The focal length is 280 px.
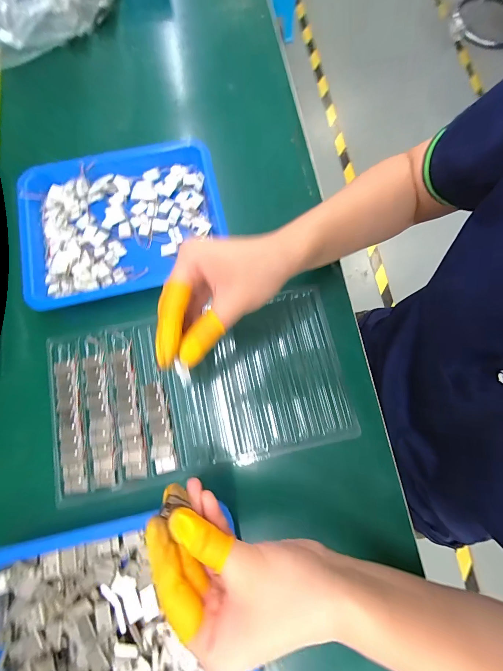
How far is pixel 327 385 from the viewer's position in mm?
298

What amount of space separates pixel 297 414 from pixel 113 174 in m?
0.345

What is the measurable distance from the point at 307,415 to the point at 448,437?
13.0 cm

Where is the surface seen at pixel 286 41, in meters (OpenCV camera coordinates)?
(0.176, -1.461, 1.411)

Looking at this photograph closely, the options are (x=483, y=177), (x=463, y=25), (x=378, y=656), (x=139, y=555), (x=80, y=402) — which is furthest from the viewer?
(x=463, y=25)

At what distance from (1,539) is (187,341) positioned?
238mm

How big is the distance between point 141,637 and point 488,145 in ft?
1.539

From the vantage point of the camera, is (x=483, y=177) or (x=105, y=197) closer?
(x=483, y=177)

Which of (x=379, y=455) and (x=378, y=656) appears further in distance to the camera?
(x=379, y=455)

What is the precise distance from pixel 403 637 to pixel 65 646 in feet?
0.851

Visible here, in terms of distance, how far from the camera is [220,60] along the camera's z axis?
0.402 meters

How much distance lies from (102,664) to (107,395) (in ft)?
0.680

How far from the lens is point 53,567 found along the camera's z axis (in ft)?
0.776

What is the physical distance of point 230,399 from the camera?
0.293 meters

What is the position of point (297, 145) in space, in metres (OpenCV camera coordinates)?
(0.058, -0.243, 0.363)

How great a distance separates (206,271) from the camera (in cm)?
19.9

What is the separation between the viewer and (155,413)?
10.90 inches

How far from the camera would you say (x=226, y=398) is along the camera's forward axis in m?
0.294

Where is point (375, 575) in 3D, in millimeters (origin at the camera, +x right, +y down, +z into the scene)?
(86, 165, 195)

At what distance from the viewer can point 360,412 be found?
0.975 ft

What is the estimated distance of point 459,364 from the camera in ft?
0.768

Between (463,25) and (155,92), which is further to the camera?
(463,25)

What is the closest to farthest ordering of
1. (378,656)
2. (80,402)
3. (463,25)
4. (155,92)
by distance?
1. (378,656)
2. (80,402)
3. (155,92)
4. (463,25)
